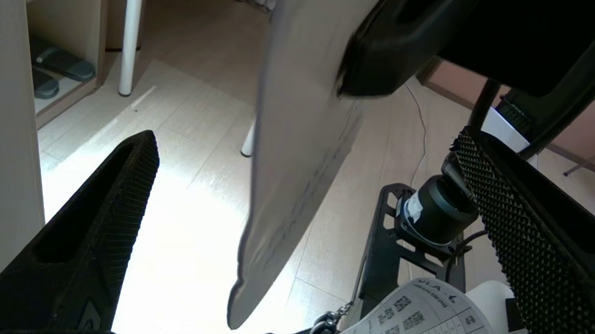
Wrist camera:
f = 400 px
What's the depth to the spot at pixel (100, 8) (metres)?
approx. 1.108 m
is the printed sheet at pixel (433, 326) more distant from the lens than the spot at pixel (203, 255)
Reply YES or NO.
NO
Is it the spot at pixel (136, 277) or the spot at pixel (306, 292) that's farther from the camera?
the spot at pixel (306, 292)
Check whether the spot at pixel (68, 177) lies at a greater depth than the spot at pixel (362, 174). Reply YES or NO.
NO
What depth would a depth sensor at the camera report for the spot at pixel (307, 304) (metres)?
approx. 1.118 m
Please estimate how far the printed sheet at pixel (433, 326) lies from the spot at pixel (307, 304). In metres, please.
approx. 0.864 m
